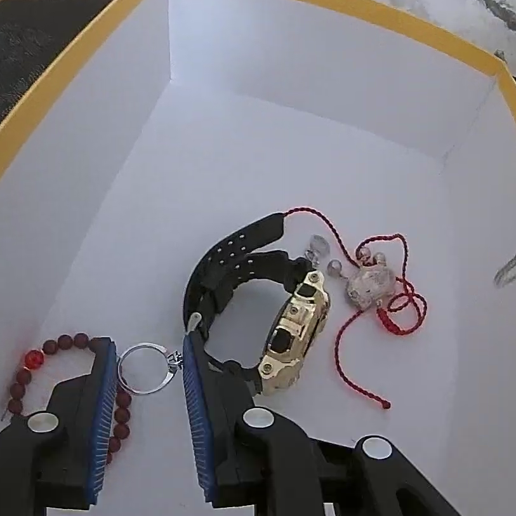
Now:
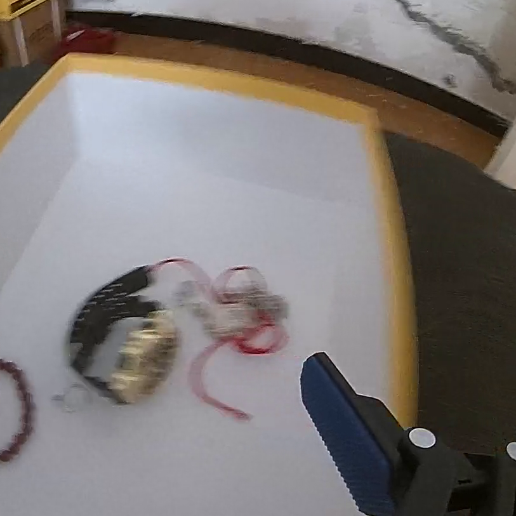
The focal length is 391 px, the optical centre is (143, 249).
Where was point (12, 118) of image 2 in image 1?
[111, 10]
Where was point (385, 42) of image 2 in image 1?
[438, 11]
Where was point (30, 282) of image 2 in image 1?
[118, 231]
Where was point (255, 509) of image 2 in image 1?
out of view
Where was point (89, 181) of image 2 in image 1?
[183, 111]
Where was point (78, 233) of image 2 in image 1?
[177, 172]
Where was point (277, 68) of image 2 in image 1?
hidden
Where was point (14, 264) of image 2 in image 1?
[96, 208]
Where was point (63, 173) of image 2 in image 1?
[152, 100]
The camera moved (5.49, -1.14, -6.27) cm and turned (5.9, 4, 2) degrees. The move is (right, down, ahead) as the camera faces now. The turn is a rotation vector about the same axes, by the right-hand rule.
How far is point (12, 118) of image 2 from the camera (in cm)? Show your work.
Same point in image 1: (111, 10)
Lens distortion: too large to triangulate
Depth by eye: about 23.4 cm
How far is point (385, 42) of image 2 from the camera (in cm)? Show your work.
Same point in image 1: (438, 11)
Lens distortion: too large to triangulate
Depth by eye: about 116.8 cm
